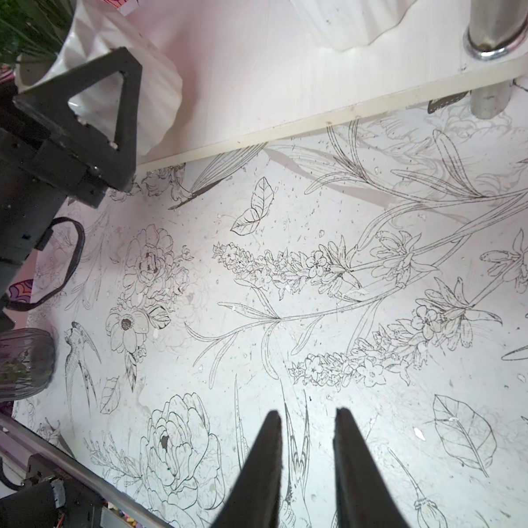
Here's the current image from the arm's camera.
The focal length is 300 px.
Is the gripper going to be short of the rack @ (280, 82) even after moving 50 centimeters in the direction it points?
no
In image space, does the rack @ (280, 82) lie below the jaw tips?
No.
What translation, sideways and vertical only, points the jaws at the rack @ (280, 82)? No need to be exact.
Move 2 centimeters left and 10 centimeters up.
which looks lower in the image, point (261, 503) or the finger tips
Point (261, 503) is lower in the image.
